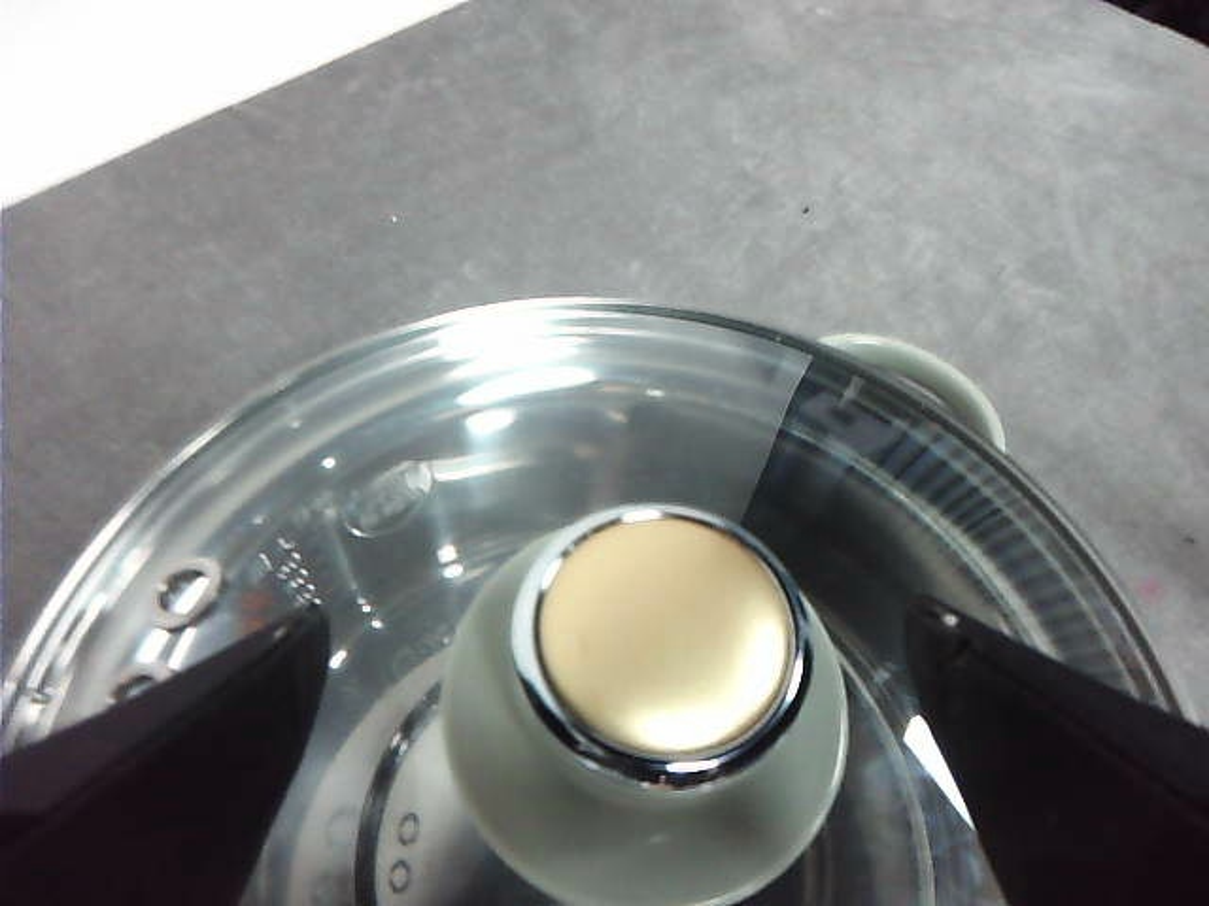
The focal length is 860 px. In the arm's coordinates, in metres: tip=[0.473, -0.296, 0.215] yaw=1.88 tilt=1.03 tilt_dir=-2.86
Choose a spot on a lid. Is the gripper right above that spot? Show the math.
Lid: pixel (371, 486)
Going straight down, the gripper lands at: (617, 629)
Offset right in the image ≈ -0.062 m
Offset up in the image ≈ 0.070 m
Image right, in the arm's axes = (cos(yaw), sin(yaw)) = (cos(1.88), sin(1.88)) = (-0.304, 0.953)
Image up, in the arm's axes = (-sin(yaw), cos(yaw)) = (-0.953, -0.304)
Move = offset right × image right + offset up × image up = -0.062 × (-0.304, 0.953) + 0.070 × (-0.953, -0.304) = (-0.048, -0.080) m
Goal = tip + move = (0.473, -0.296) + (-0.048, -0.080) = (0.425, -0.376) m
Length of the move = √((-0.048)² + (-0.080)²) = 0.093 m
Lined up (within 0.02 m)? 0.093 ≥ 0.02, so no
